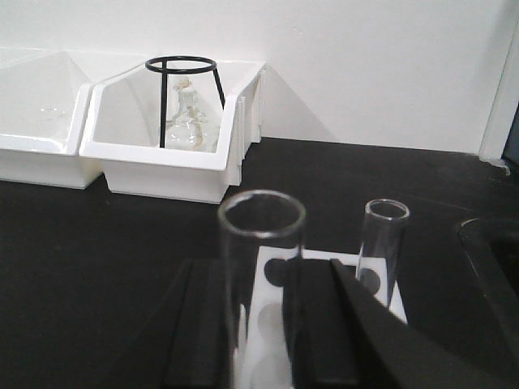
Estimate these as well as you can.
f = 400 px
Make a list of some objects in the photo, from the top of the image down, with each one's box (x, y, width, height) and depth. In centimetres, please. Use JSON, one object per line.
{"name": "white plastic bin", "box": [0, 49, 146, 139], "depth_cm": 56.7}
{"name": "black metal ring stand", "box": [145, 56, 80, 92], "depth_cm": 49.7}
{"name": "white plastic bin", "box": [79, 61, 186, 142], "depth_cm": 47.3}
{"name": "clear glass bottle", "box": [165, 76, 54, 76], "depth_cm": 49.8}
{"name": "clear glass tube", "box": [218, 190, 88, 197], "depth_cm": 9.4}
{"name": "clear glass tube", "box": [356, 199, 54, 108], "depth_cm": 14.3}

